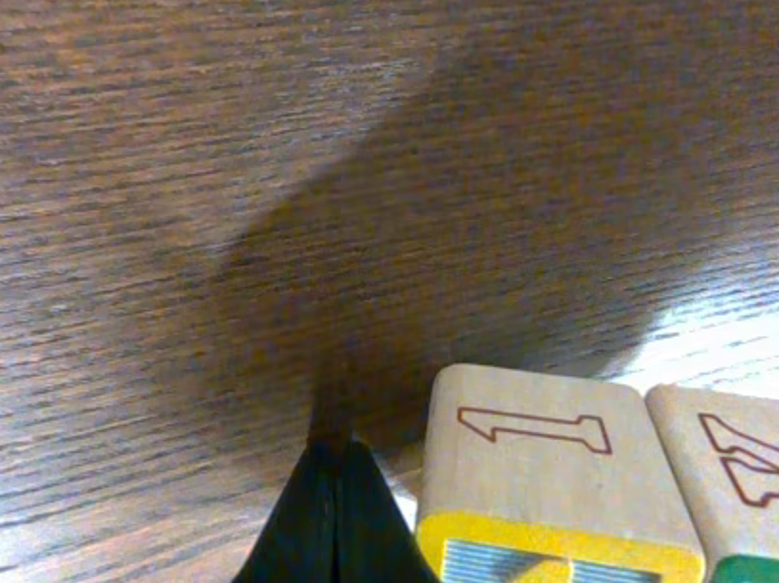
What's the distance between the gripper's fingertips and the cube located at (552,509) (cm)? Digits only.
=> 3.4
